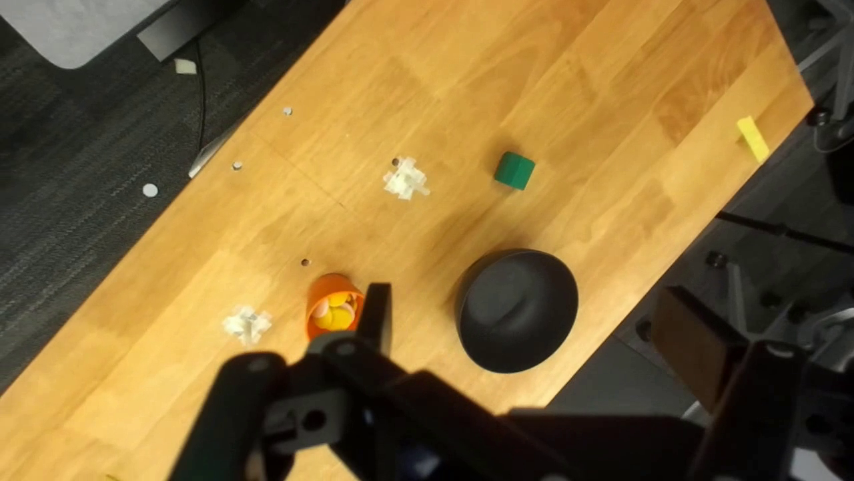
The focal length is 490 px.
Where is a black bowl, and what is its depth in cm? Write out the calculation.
Position in the image: (517, 296)
Edges: (517, 249), (517, 371)
Size in the image = 371 − 249 = 122 px
Physical size ≈ 16.2 cm
Distance = focal length × physical size ÷ size in the image = 490 × 16.2 ÷ 122 = 65.1 cm
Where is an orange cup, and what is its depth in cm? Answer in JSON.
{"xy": [330, 284], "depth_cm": 54.1}
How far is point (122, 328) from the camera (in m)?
0.537
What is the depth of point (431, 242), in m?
0.624
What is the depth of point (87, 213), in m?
1.128
